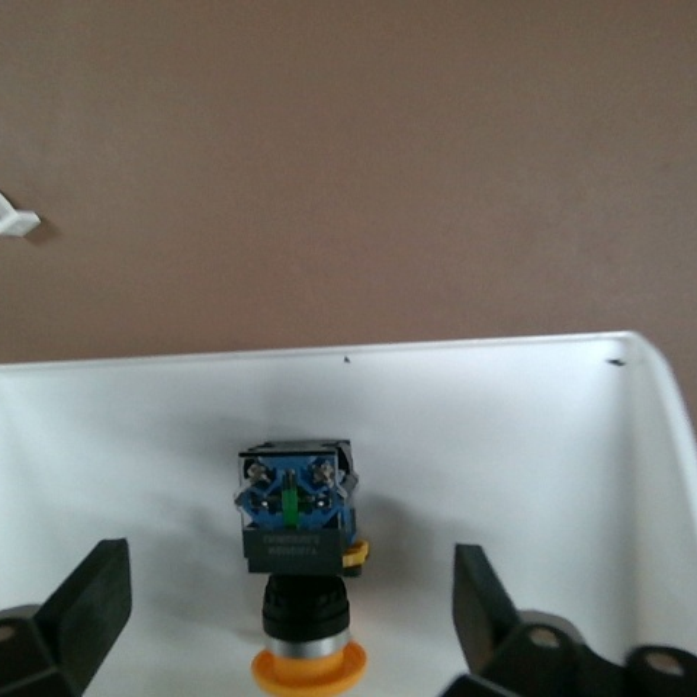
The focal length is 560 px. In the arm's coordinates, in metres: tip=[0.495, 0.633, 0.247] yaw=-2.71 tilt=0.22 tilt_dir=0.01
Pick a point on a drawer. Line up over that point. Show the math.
Drawer: pixel (519, 436)
Where the gripper would land: (319, 520)
Gap right in the picture ≈ 0.069 m
Gap up in the picture ≈ 0.028 m
Picture right, in the arm's axes = (cos(yaw), sin(yaw)) = (cos(-2.71), sin(-2.71)) = (-0.908, -0.418)
Picture up, in the arm's axes = (-sin(yaw), cos(yaw)) = (0.418, -0.908)
Move = gap right · picture right + gap up · picture up = 0.069 · (-0.908, -0.418) + 0.028 · (0.418, -0.908) = (-0.051, -0.054) m
Goal = tip + move = (0.495, 0.633) + (-0.051, -0.054) = (0.444, 0.579) m
Length of the move = √((-0.051)² + (-0.054)²) = 0.074 m
Lined up before moving (within 0.02 m)? 0.074 ≥ 0.02, so no
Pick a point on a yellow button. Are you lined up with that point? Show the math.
Yellow button: pixel (299, 561)
Where the gripper would land: (319, 520)
Gap right in the picture ≈ -0.006 m
Gap up in the picture ≈ -0.013 m
Picture right, in the arm's axes = (cos(yaw), sin(yaw)) = (cos(-2.71), sin(-2.71)) = (-0.908, -0.418)
Picture up, in the arm's axes = (-sin(yaw), cos(yaw)) = (0.418, -0.908)
Move = gap right · picture right + gap up · picture up = -0.006 · (-0.908, -0.418) + (-0.013) · (0.418, -0.908) = (0.000, 0.014) m
Goal = tip + move = (0.495, 0.633) + (0.000, 0.014) = (0.495, 0.647) m
Length of the move = √(0.000² + 0.014²) = 0.014 m
Lined up (within 0.02 m)? 0.014 < 0.02, so yes
